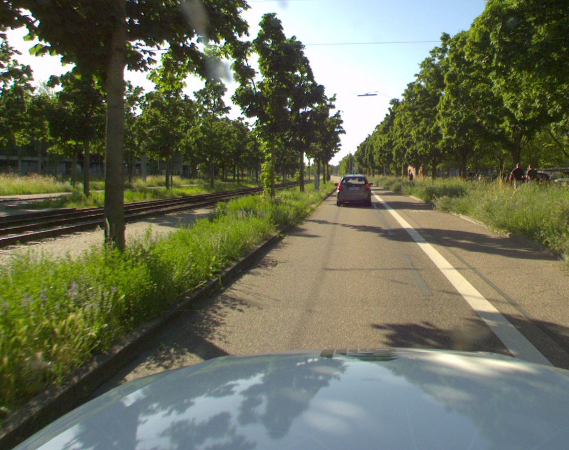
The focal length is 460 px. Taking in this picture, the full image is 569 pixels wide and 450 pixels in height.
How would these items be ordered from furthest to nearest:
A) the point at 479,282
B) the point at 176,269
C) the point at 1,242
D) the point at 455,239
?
the point at 1,242
the point at 455,239
the point at 479,282
the point at 176,269

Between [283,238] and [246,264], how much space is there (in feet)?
10.6

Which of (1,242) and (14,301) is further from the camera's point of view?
(1,242)

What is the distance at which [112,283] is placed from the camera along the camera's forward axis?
5122 mm

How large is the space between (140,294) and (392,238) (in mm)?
6935

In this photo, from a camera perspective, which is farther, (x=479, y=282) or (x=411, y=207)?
(x=411, y=207)

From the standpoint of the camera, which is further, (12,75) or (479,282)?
(12,75)

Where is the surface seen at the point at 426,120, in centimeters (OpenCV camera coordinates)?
(1227, -874, 3763)

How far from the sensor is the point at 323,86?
2760 cm

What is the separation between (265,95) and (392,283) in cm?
1155

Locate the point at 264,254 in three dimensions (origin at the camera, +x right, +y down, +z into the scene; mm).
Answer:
(-315, 545, 9338)

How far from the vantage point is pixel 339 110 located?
130 ft

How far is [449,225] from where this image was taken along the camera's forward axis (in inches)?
513

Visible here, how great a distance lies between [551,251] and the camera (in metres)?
8.04

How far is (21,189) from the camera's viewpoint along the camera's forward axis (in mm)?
40054

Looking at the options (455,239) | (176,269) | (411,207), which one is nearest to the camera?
(176,269)

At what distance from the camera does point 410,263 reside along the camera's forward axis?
779 cm

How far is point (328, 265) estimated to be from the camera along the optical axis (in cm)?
794

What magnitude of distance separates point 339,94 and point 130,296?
3400cm

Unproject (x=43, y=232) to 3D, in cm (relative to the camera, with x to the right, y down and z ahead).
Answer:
(-704, 12, 1529)

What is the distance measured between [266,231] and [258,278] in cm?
383

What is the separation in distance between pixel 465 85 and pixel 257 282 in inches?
973

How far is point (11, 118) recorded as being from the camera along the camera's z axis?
3593cm
